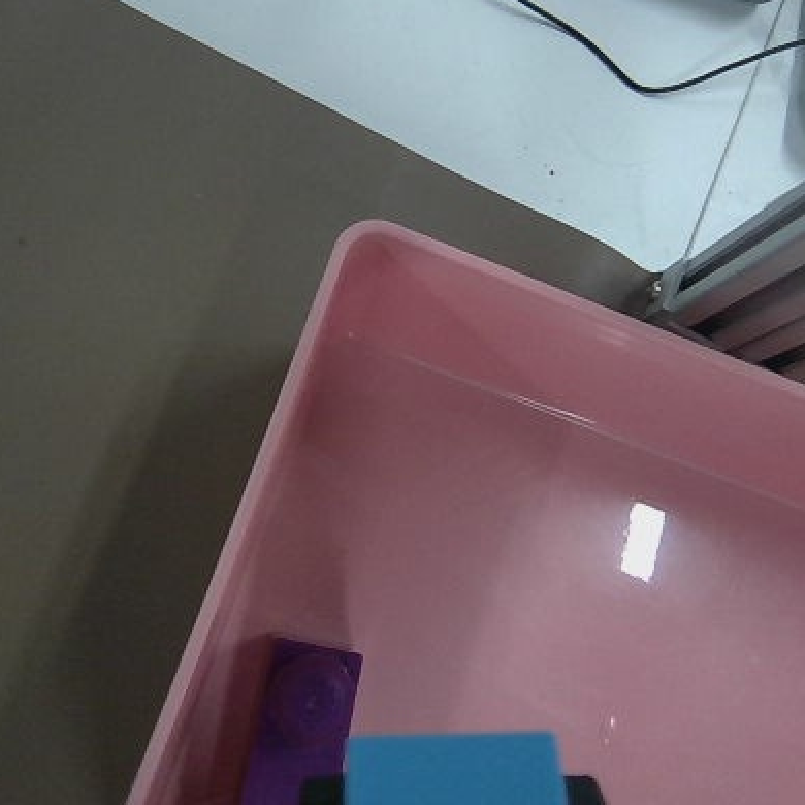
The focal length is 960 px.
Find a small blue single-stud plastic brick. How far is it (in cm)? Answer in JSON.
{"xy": [498, 768], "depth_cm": 15.2}
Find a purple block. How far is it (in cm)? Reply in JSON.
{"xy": [306, 711], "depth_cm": 30.4}
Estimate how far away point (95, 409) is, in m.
0.376
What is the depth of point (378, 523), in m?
0.380
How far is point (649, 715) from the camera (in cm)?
37.7
